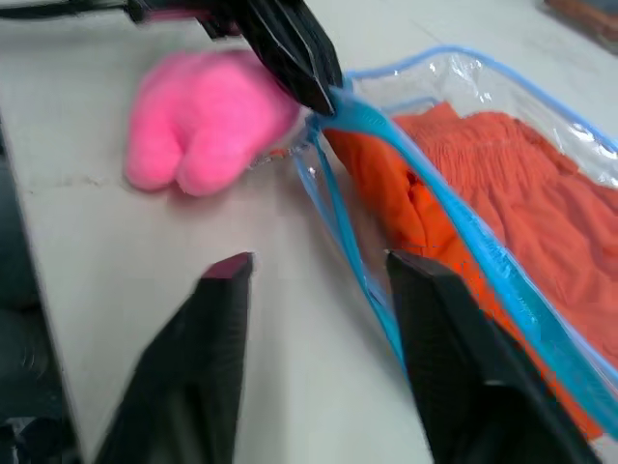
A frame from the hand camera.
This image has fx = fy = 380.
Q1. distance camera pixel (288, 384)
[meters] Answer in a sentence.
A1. The distance from the camera to pixel (288, 384) is 0.162 meters.

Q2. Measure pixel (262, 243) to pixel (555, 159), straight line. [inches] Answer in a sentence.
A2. Measured in 3D, the distance from pixel (262, 243) to pixel (555, 159) is 8.4 inches.

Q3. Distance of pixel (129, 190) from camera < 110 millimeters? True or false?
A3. false

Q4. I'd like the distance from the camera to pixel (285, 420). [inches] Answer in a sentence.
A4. Pixel (285, 420) lies at roughly 6.0 inches from the camera.

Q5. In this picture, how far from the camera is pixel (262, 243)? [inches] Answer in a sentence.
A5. Pixel (262, 243) has a depth from the camera of 8.1 inches.

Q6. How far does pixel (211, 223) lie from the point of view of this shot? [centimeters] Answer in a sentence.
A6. Pixel (211, 223) appears at a camera distance of 20.8 centimeters.

